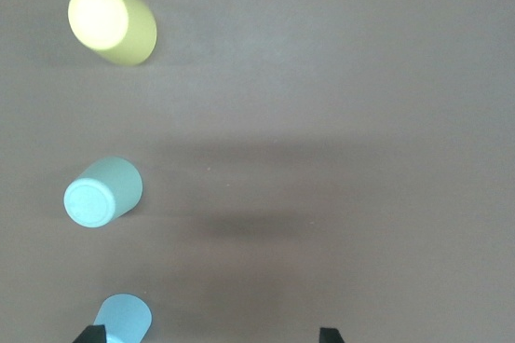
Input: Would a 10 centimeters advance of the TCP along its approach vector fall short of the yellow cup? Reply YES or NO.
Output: YES
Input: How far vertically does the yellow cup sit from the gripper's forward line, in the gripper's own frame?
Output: up: 20.9 centimeters
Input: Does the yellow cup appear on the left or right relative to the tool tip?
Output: left
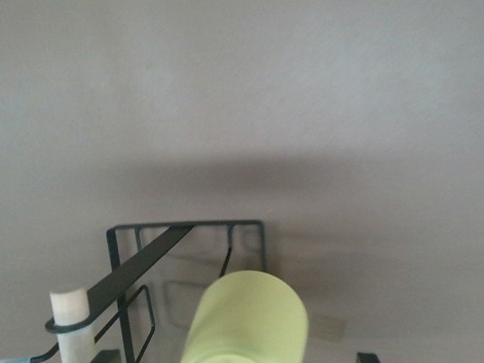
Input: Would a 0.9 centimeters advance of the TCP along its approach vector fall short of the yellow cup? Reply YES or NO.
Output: YES
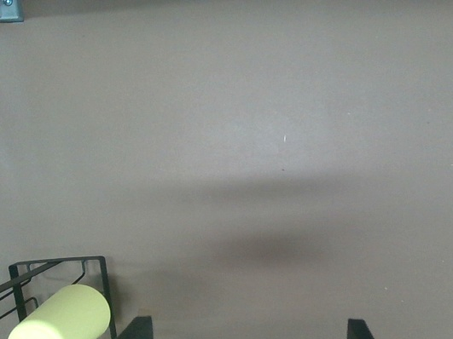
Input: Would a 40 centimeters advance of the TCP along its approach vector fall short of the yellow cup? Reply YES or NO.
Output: NO
